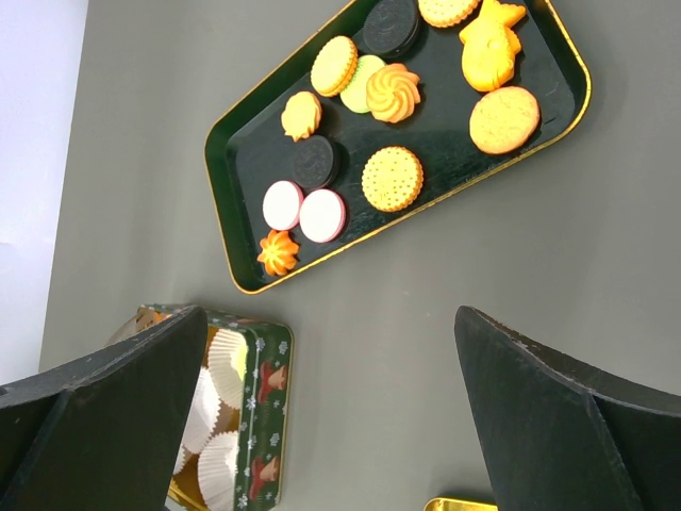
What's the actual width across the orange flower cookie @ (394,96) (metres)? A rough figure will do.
0.04 metres
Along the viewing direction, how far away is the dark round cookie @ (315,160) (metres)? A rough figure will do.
0.35 metres
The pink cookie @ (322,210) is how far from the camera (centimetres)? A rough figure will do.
35 centimetres
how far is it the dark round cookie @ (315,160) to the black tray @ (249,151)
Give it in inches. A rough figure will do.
4 inches
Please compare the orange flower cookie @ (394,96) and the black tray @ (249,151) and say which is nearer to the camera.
the orange flower cookie
